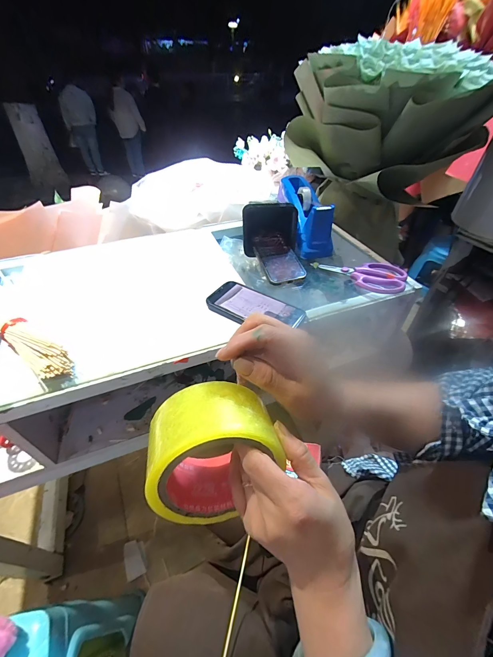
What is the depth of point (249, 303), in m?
0.465
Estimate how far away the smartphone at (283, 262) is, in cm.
56.5
